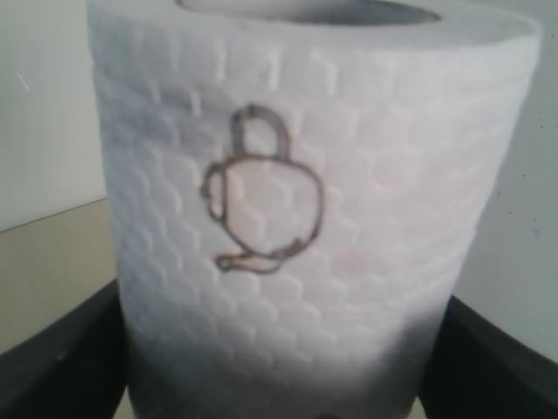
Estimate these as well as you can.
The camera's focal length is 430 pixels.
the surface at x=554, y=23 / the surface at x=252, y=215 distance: 428 mm
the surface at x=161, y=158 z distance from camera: 61 mm
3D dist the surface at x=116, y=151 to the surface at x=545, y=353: 580 mm
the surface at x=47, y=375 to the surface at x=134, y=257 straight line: 23 mm
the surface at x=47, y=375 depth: 70 mm
